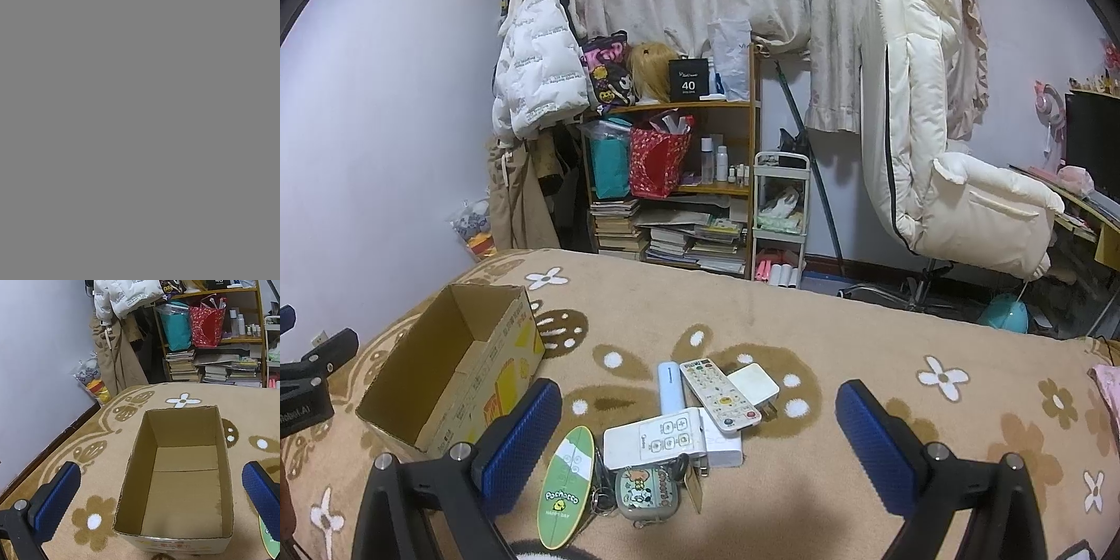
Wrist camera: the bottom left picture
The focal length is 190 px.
What's the depth of pixel (119, 320) in this frame?
Answer: approx. 112.1 cm
Find the depth of pixel (173, 477).
Answer: approx. 36.6 cm
What's the camera's distance to the empty open cardboard box @ (180, 484)?
Answer: approx. 34.6 cm
Which is nearest the camera out of pixel (65, 419) and pixel (99, 427)?
Answer: pixel (99, 427)
Looking at this photo, what's the depth of pixel (87, 548)?
Answer: approx. 28.2 cm
